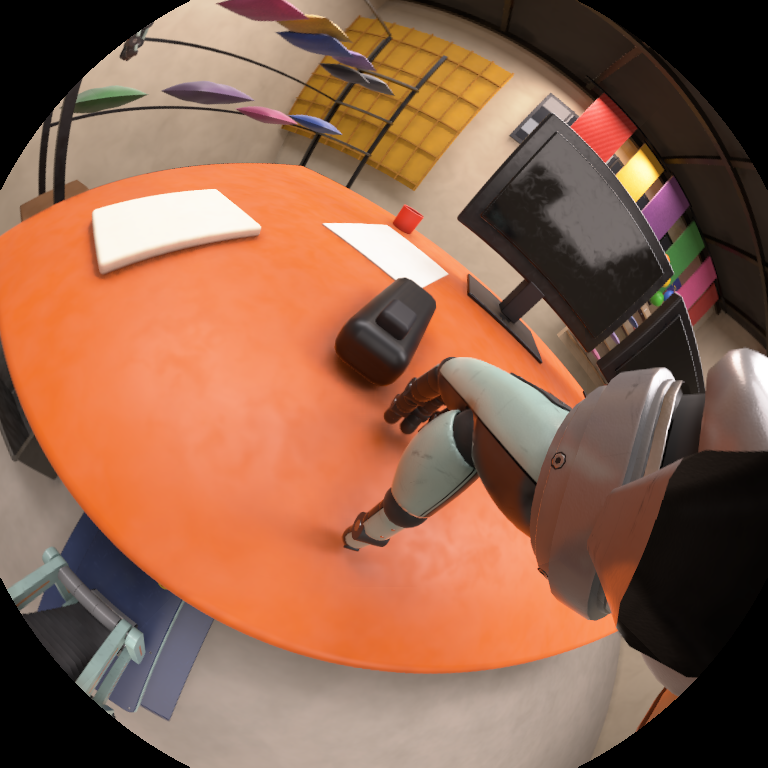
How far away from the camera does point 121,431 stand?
10.1cm

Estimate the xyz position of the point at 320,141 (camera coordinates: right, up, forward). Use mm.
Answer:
(-978, 3733, 2658)

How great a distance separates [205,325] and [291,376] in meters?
0.090

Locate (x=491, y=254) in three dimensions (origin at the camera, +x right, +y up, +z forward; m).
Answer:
(1.681, 2.026, 3.466)

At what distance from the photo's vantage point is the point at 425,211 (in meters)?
3.337

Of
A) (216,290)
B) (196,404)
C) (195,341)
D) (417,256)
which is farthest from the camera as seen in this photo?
(417,256)

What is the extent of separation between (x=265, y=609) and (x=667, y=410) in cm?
18.6

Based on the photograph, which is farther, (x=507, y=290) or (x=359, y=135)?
(x=507, y=290)

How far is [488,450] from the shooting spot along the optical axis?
6.9 centimetres

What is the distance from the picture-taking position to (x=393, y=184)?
3168mm

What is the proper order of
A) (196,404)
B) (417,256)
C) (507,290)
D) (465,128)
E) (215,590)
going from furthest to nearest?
(507,290), (465,128), (417,256), (196,404), (215,590)

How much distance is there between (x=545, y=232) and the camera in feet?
1.576

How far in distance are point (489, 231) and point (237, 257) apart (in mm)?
580

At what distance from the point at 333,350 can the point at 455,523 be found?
7.78 inches

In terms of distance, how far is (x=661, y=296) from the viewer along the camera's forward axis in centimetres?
207.1

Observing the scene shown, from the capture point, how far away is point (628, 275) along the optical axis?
441 mm

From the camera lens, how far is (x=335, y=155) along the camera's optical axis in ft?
9.820

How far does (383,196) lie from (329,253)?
405.1cm

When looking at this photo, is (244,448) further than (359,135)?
No

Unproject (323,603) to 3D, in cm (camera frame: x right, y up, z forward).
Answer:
(-3.7, -13.4, 11.6)

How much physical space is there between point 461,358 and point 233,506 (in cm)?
15.5

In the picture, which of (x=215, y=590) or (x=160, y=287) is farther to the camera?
(x=160, y=287)

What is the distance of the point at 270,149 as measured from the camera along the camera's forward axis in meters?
2.823
